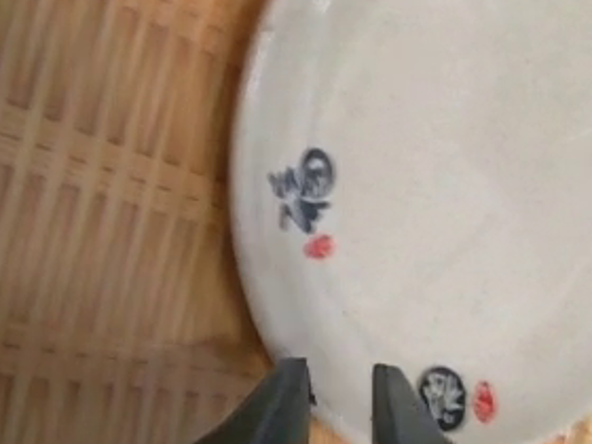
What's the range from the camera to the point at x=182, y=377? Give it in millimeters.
159
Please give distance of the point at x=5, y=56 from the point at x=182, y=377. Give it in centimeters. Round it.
7
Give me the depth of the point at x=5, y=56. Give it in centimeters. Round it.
13
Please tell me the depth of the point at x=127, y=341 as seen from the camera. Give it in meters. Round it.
0.15
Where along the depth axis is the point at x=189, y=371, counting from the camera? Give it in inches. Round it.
6
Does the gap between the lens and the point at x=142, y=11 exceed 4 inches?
yes
